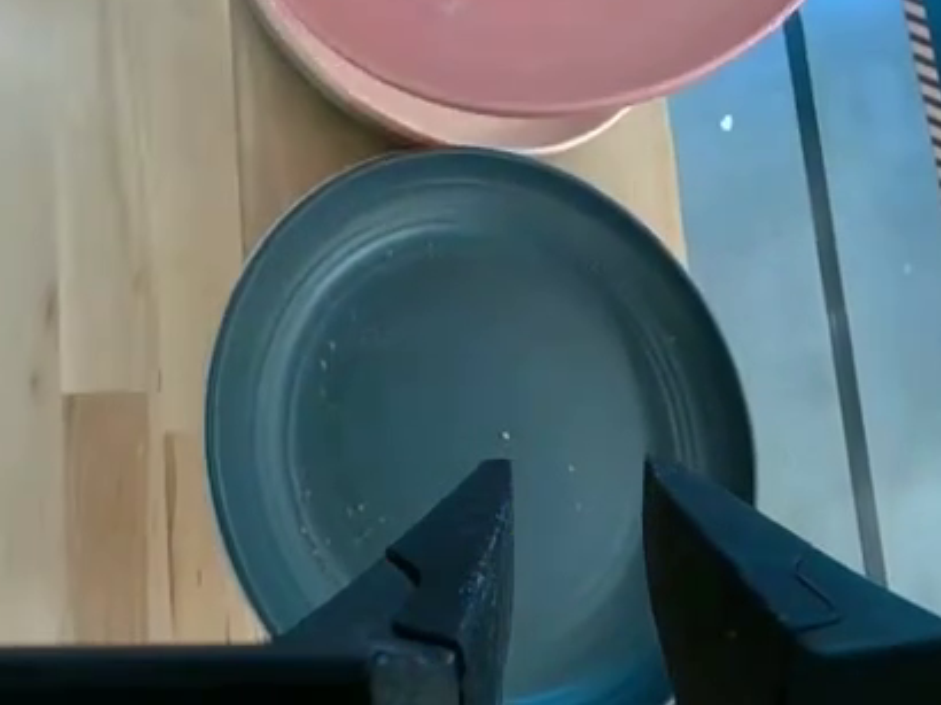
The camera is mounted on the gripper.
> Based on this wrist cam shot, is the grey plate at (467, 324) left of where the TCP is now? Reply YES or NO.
YES
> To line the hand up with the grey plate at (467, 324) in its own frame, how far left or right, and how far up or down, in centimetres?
2.6 cm to the left, 2.3 cm down
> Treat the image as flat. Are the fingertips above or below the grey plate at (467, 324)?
Below
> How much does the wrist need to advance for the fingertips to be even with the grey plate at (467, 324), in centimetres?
About 14.9 cm
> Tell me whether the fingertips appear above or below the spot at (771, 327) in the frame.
Below
